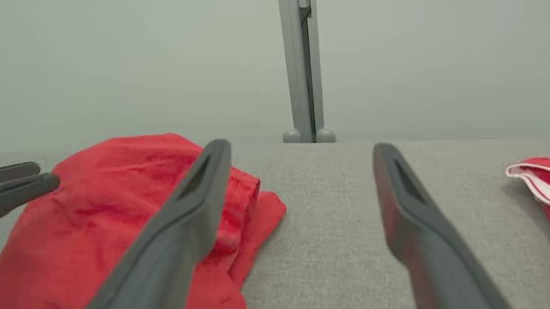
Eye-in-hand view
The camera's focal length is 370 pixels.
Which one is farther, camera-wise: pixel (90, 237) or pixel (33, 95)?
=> Pixel (33, 95).
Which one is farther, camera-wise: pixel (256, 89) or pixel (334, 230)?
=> Pixel (256, 89).
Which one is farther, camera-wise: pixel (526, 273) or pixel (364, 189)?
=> Pixel (364, 189).
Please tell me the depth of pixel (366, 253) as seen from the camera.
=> 26.7 cm.
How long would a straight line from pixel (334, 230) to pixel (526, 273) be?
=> 13.7 cm.
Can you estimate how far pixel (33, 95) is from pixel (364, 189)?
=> 82.7 cm.
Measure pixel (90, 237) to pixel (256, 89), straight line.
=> 53.8 cm.
